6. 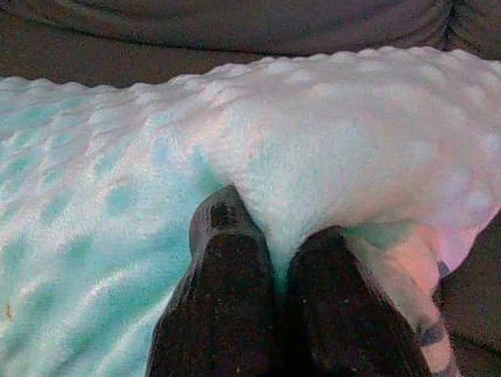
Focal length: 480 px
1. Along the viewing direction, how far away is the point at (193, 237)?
8.4 cm
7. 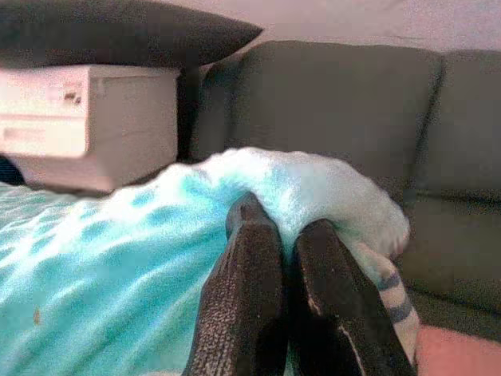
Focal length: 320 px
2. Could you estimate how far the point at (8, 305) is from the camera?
10.5 cm
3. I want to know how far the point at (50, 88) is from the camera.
58.6 cm
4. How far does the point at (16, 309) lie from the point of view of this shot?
10.5 cm
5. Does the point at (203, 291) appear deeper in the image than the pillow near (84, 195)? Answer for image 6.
no
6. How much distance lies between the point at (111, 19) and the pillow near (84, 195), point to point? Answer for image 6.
37.3 cm
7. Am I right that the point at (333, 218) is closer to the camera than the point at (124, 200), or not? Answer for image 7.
yes
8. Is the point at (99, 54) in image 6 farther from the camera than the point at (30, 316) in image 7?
yes
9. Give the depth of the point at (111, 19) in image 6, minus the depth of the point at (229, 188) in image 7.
34.2 cm
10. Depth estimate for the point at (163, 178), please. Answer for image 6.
11.3 cm
